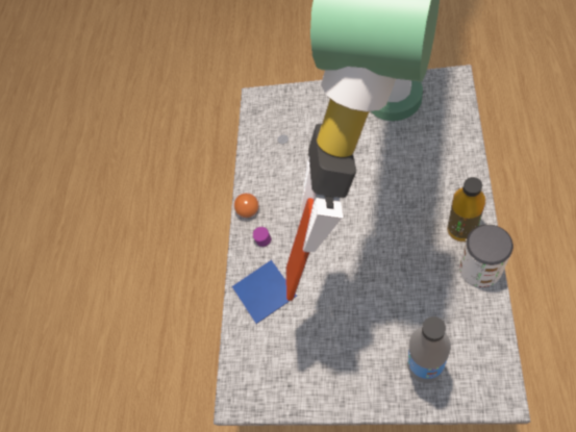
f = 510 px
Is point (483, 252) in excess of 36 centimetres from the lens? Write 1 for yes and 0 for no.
1

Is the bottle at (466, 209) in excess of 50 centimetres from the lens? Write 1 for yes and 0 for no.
1

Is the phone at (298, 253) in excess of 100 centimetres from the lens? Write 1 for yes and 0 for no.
0

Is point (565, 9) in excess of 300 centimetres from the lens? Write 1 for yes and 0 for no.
0

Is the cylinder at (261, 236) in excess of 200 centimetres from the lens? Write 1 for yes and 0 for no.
0

